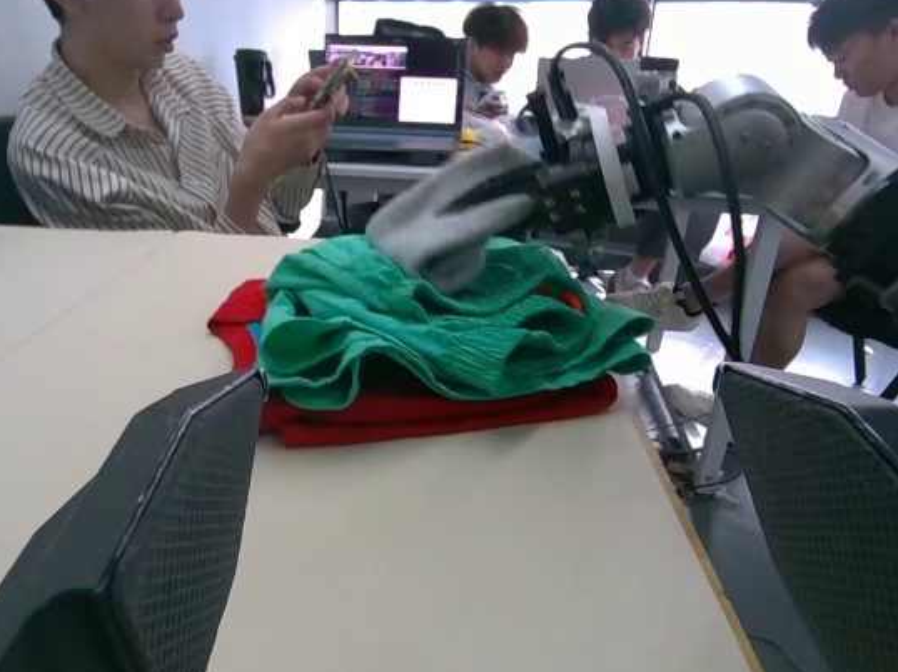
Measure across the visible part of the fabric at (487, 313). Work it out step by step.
Real size ≈ 20.4 cm
Edge pixels: (264, 328), (615, 305)
Apparent size = √((615 - 264)² + (328 - 305)²) = 352 px
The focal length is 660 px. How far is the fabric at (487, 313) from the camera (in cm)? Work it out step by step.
Depth = focal length · real size / apparent size = 660 · 20.4 / 352 = 38.2 cm
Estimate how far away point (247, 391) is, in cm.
9.3
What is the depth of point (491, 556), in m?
0.267
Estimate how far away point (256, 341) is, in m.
0.440
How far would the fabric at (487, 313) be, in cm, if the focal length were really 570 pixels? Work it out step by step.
Depth = focal length · real size / apparent size = 570 · 20.4 / 352 = 33.0 cm
